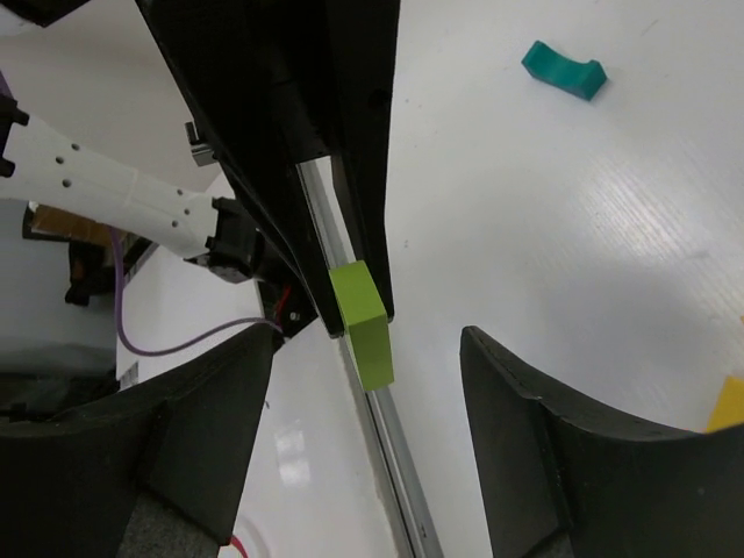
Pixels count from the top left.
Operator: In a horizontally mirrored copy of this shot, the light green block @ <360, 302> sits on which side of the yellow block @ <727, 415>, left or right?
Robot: right
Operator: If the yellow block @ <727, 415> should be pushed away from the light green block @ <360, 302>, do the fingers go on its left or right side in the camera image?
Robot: left
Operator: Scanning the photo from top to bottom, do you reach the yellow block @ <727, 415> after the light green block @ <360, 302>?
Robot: yes
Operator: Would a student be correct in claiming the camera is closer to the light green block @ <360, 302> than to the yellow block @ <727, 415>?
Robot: yes
